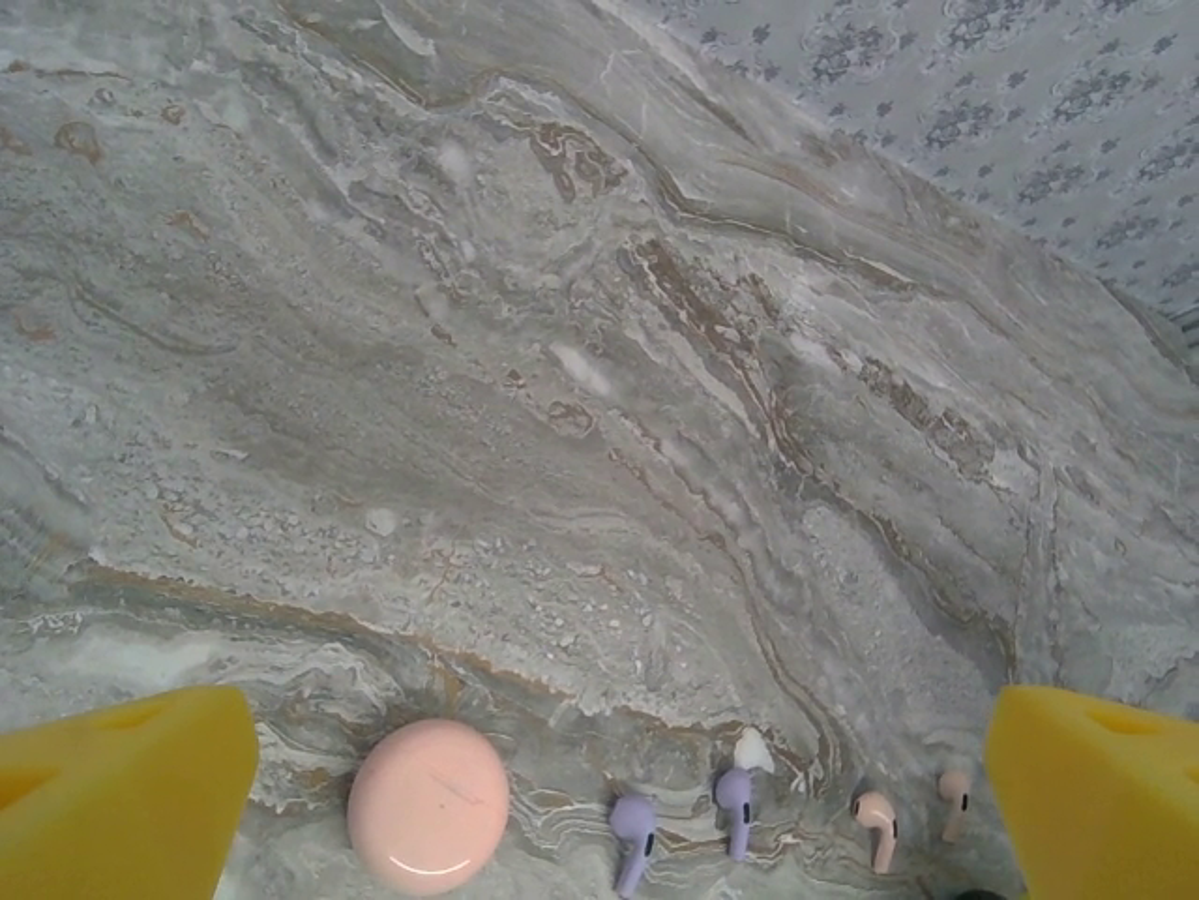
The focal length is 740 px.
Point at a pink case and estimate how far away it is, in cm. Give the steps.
Pixel: (428, 809)
Edge pixels: (373, 749), (486, 861)
Apparent size = sqrt((486 - 373)^2 + (861 - 749)^2) = 159 px
True size ≈ 4.9 cm
Distance from the camera = focal length * true size / apparent size = 740 * 4.9 / 159 = 22.8 cm
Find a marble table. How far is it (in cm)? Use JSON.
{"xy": [564, 375], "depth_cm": 32.4}
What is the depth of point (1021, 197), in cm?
61.0
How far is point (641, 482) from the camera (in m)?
0.325
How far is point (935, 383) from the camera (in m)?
0.470
